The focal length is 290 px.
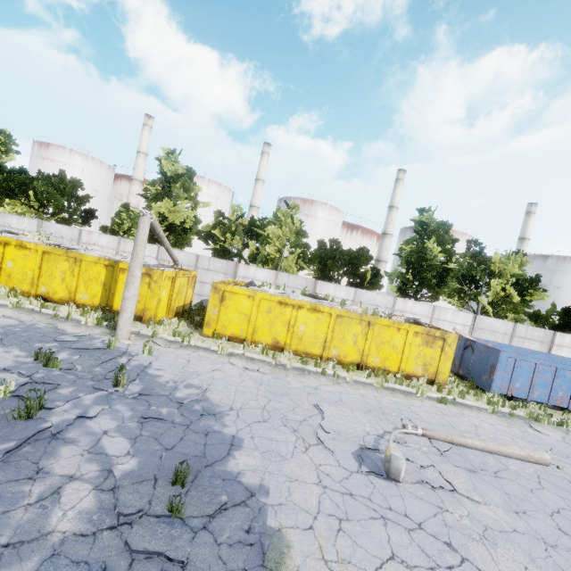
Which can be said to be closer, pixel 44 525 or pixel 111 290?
pixel 44 525

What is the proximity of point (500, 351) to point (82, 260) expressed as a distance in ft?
66.3

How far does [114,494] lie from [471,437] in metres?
8.77

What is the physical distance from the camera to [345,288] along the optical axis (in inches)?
809

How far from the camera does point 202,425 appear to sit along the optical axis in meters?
6.42

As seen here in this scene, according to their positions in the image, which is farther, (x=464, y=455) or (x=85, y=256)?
(x=85, y=256)

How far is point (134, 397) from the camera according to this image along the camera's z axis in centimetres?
695

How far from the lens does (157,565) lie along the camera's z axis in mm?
3408

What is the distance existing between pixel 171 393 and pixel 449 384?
13.3 metres

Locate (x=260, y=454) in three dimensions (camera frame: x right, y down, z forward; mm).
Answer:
(-502, 3456, 5836)

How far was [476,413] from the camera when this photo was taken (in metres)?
11.0

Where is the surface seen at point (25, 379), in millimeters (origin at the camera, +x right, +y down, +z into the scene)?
(-5978, 2164, 6562)

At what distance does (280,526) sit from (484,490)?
4926mm

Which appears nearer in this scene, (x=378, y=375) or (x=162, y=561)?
(x=162, y=561)

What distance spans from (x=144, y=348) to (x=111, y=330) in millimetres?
2783

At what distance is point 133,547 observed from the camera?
11.3 feet

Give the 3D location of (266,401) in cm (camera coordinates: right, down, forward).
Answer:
(-55, 334, 826)

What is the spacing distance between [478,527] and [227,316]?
10738 mm

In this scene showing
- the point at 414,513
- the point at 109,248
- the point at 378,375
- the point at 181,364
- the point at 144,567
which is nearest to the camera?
the point at 144,567

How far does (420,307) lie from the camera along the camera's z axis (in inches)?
810

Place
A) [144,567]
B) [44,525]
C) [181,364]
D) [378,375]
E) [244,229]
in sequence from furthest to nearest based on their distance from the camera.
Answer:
[244,229] > [378,375] > [181,364] > [44,525] > [144,567]

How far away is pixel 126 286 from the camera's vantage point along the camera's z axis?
10586 millimetres

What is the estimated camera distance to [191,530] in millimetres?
3926
